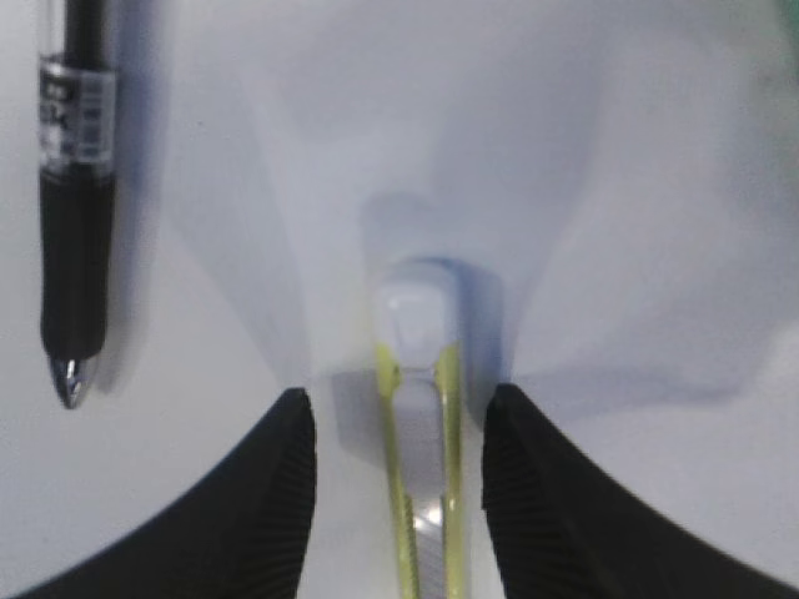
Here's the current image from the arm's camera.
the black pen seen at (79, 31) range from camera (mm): 93
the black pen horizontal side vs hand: left
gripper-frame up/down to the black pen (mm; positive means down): -68
